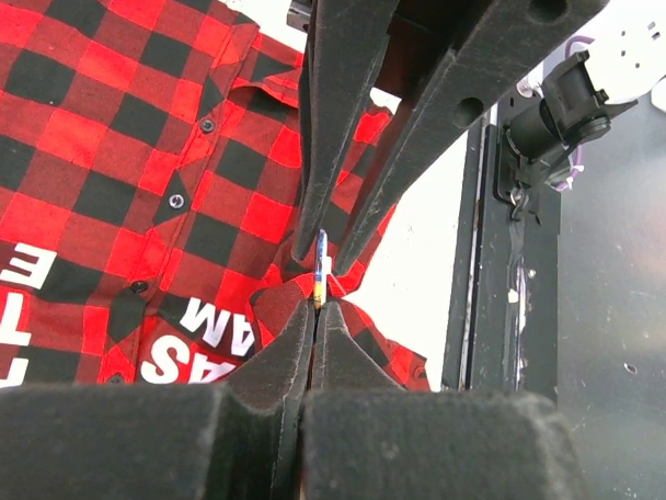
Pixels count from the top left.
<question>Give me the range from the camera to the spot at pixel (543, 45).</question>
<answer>10.0 cm</answer>
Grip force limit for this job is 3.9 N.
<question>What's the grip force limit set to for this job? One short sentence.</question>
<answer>The grip force limit is 3.9 N.</answer>
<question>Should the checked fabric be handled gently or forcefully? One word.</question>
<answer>Gently</answer>
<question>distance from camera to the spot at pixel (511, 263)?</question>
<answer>52.1 cm</answer>
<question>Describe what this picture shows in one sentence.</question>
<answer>A wrist-camera view of dark gripper fingers around a thin colorful item, with a red and black checked shirt with white lettering on a white surface and another black mechanical device at the right.</answer>
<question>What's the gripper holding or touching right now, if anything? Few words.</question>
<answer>A thin, multicolored object at the fingertips</answer>
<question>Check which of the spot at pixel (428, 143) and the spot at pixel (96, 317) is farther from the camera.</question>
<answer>the spot at pixel (96, 317)</answer>
